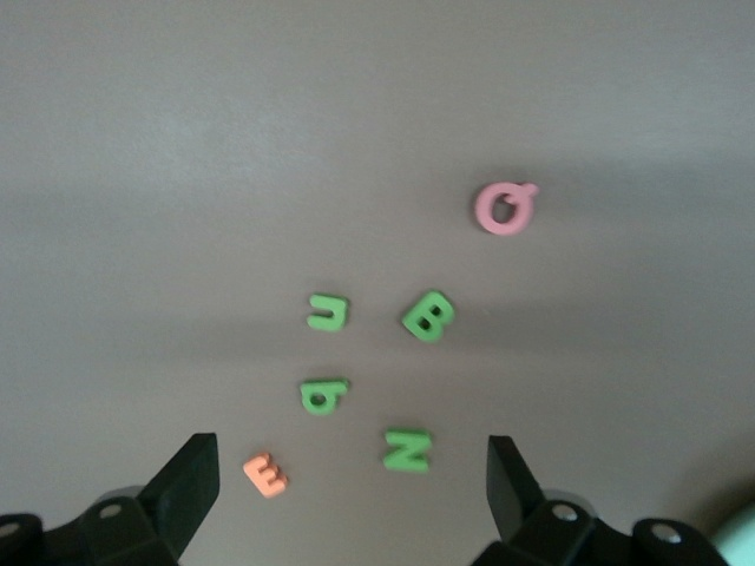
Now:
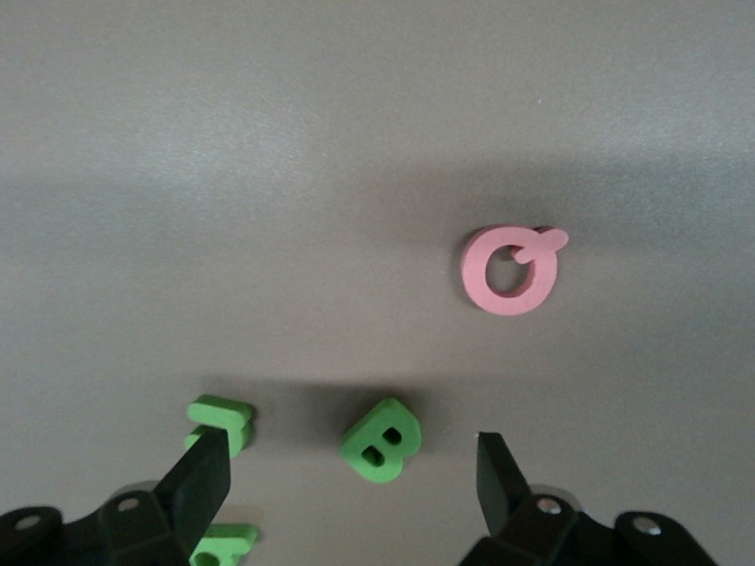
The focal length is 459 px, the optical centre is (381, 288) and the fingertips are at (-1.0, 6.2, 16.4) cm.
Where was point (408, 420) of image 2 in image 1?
[446, 301]
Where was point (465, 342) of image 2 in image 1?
[479, 254]
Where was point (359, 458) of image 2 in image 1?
[415, 326]
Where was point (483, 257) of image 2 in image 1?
[489, 201]
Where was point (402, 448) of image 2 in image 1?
[443, 319]
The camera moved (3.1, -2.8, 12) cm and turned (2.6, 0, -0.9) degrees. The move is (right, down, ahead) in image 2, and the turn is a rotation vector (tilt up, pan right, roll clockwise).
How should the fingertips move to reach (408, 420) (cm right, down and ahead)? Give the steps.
Match in image 1: (446, 301)
Lens distortion: small
With the camera's turn undone = (446, 301) rotated by (-2.6, 0, 0.9) degrees = (446, 323)
Shift in y = 323 - 420 = -97 px
Pixels from centre = 323 - 288 = 35 px
Depth = (focal length * move down - pixels from centre * move ahead) / shift = (459 * (-2.8) - 35 * 12) / (-97) = (-1285.2 - 420) / (-97) = -1705.2 / (-97) = 17.6 cm
Right of the camera = (x - centre x) * depth / focal length = (408 - 381) * 17.6 / 459 = 1.0 cm
Down from the camera = (y - centre y) * depth / focal length = (420 - 288) * 17.6 / 459 = 5.1 cm
From the fingertips = (right, down, depth) - fingertips = (1.0, 5.1, 17.6) - (-1.0, 6.2, 16.4) = (2.0, -1.1, 1.2) cm
Between the fingers? maybe
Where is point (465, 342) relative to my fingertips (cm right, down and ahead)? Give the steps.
Match in image 1: (479, 254)
Lens distortion: small
With the camera's turn undone = (479, 254) rotated by (-2.6, 0, 0.9) degrees = (479, 276)
Shift in y = 276 - 342 = -66 px
Pixels from centre = 276 - 288 = -12 px
Depth = (focal length * move down - pixels from centre * move ahead) / shift = (459 * (-2.8) - (-12) * 12) / (-66) = (-1285.2 - (-144)) / (-66) = -1141.2 / (-66) = 17.3 cm
Right of the camera = (x - centre x) * depth / focal length = (465 - 381) * 17.3 / 459 = 3.2 cm
Down from the camera = (y - centre y) * depth / focal length = (342 - 288) * 17.3 / 459 = 2.0 cm
From the fingertips = (right, down, depth) - fingertips = (3.2, 2.0, 17.3) - (-1.0, 6.2, 16.4) = (4.2, -4.2, 0.9) cm
Between the fingers? no
